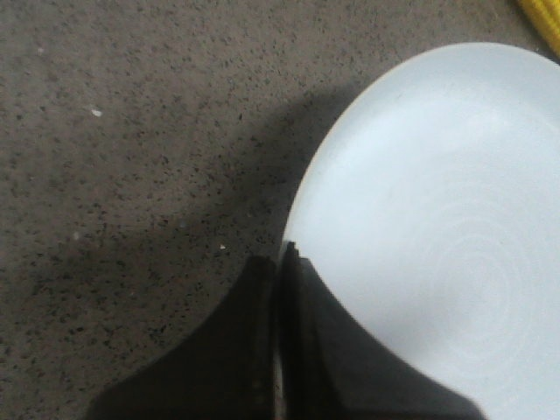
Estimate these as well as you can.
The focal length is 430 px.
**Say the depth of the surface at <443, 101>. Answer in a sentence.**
I'd estimate 18.0 centimetres.

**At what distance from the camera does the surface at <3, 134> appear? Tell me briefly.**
Estimated at 19.1 centimetres.

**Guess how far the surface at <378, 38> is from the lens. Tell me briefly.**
Approximately 26.8 centimetres.

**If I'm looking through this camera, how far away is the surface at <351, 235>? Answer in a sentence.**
The depth is 17.1 centimetres.

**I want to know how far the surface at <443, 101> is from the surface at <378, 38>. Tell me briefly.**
Estimated: 10.5 centimetres.

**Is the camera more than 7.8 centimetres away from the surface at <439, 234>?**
yes

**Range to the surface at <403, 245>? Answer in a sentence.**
I'd say 17.5 centimetres.

